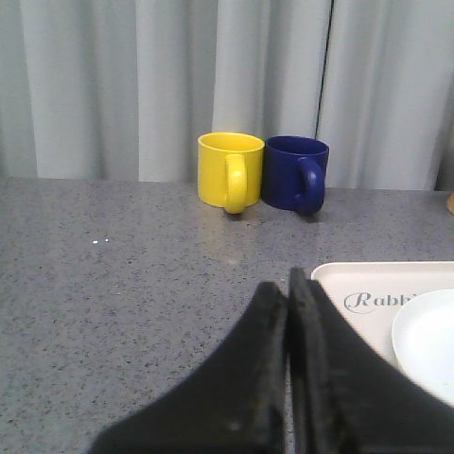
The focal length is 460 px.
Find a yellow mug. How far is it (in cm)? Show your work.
Location: (230, 163)
Edges: (198, 173), (261, 173)
Apparent size = 261 − 198 = 63 px
Actual size ≈ 8.4 cm
Depth = focal length × actual size ÷ apparent size = 460 × 8.4 ÷ 63 = 61.3 cm
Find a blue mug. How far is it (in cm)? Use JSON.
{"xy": [295, 161], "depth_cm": 59.0}
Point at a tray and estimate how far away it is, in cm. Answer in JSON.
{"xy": [368, 292], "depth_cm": 45.7}
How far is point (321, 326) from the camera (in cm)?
8.9
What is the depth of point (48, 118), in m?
0.622
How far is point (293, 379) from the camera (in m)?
0.103
